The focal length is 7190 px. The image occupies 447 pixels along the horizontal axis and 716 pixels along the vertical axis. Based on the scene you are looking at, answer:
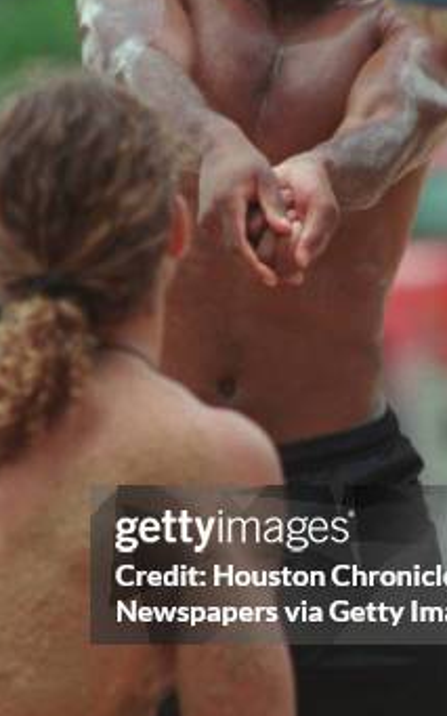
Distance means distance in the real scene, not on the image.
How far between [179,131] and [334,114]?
89 centimetres

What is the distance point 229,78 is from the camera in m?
11.5

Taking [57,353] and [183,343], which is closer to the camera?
[57,353]

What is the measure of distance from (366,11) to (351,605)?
96 centimetres

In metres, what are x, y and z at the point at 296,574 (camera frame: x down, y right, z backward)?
(0.34, 0.12, -11.37)

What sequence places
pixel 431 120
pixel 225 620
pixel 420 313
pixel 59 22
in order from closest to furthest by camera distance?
pixel 225 620 → pixel 431 120 → pixel 59 22 → pixel 420 313

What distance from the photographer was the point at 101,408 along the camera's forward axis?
26.7 feet

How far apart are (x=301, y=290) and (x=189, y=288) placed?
18 cm

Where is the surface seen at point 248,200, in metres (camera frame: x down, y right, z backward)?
(-0.22, 0.04, -10.17)

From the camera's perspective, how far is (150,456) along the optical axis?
8078mm

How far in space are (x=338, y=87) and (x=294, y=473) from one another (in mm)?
625

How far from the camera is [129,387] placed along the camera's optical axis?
8.20 meters

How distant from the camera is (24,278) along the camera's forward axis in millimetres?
8234

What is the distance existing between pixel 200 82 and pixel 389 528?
30.3 inches

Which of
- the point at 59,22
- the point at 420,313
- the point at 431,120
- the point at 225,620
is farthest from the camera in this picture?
the point at 420,313

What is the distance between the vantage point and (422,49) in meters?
11.2

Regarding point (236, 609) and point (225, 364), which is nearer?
point (236, 609)

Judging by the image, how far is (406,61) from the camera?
1120cm

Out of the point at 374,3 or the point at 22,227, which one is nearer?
the point at 22,227

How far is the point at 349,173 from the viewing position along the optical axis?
1071cm

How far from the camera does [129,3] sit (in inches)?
447

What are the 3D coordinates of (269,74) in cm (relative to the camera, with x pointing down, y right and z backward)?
(-45, 7, -1149)

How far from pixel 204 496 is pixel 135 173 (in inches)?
15.1
